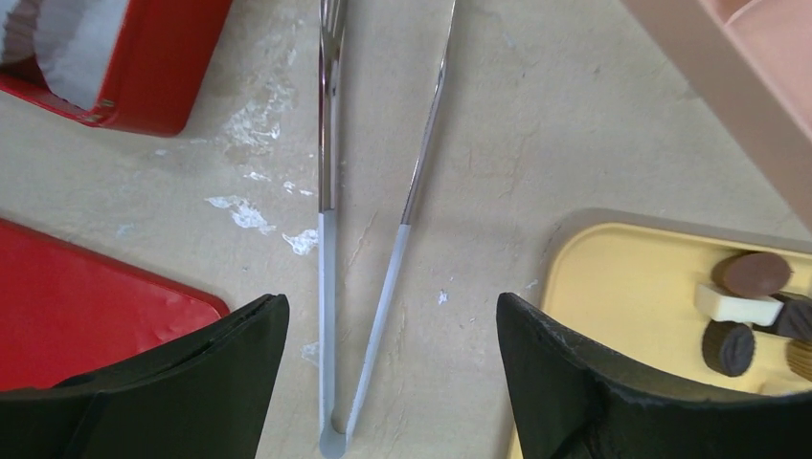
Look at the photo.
### Is the tray at 627,270 leftwards compared to the claw? Return a boolean.
False

### Along the approach vector, what's the offset from the TCP to the red box at 170,28?
Along the tool axis, the red box at 170,28 sits beyond the tool tip by 113 millimetres.

### Compute the distance along the gripper's forward axis from the finger tips to the dark chocolate at 790,325.
Moving straight along its axis, the tool tip reaches the level of the dark chocolate at 790,325 after 38 millimetres.

### How far should I advance the hand so its fingertips are level with the tray at 627,270?
Looking down the gripper's axis, the fingertips are behind the tray at 627,270 by 67 millimetres.

### Looking at the image, is the dark chocolate at 790,325 situated on the gripper's left or right?
To bring the tool in line with the dark chocolate at 790,325, nudge it right.

### For alignment with the red box at 170,28, what lateral step should the arm take?
Measured sideways from the fingers, the position of the red box at 170,28 is 102 millimetres left.

